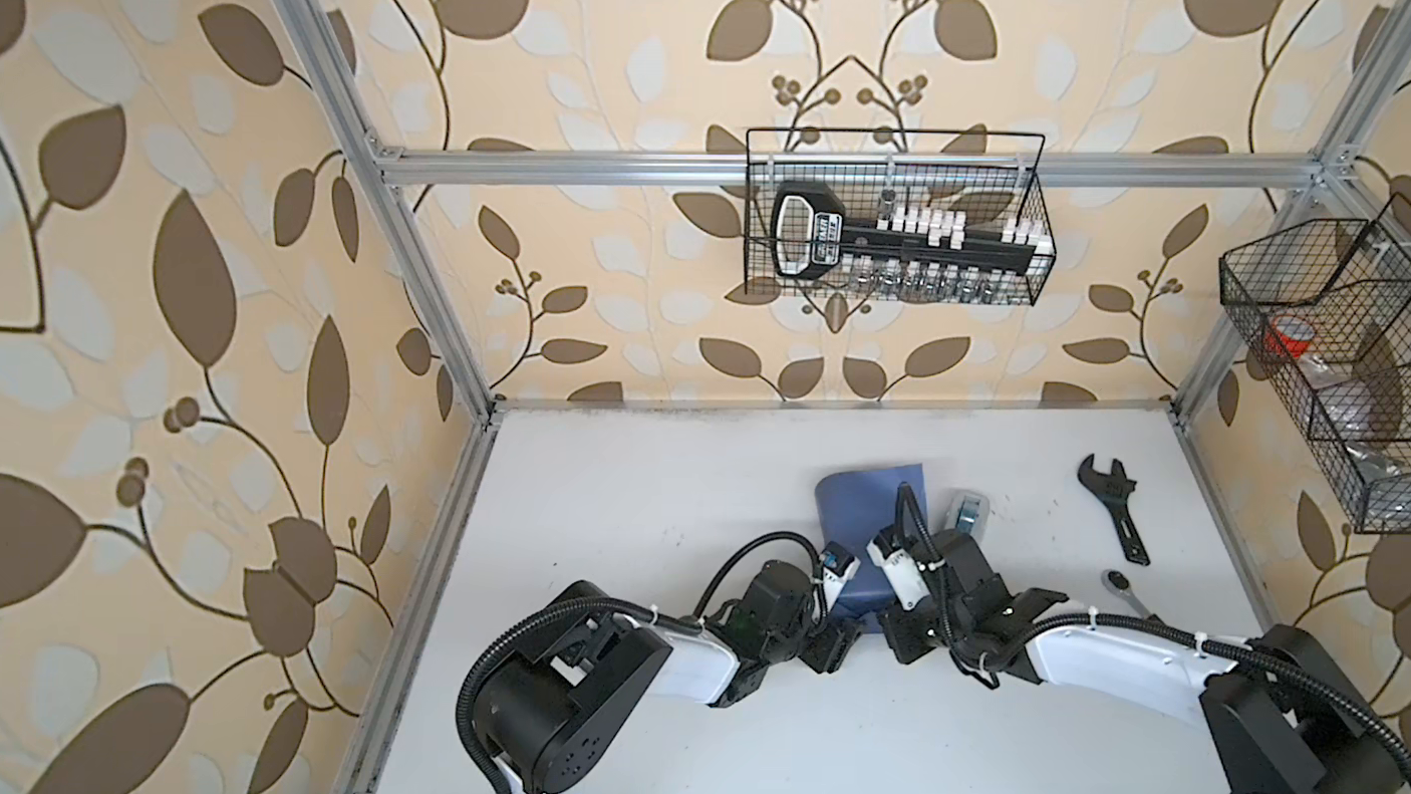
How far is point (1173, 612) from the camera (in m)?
0.980
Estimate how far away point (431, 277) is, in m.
1.061
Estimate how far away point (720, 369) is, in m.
1.211
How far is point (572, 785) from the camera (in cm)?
52.1
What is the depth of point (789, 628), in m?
0.790
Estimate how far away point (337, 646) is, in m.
0.882
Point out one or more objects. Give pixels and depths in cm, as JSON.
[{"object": "red capped plastic item", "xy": [1294, 340], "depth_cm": 81.9}, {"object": "black socket set rail", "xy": [813, 233], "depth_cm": 85.1}, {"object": "black adjustable wrench", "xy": [1114, 487], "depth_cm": 110.7}, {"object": "red handled ratchet wrench", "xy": [1112, 578], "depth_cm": 100.4}]
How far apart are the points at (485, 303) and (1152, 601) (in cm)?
105.0
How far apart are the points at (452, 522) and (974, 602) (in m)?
0.817
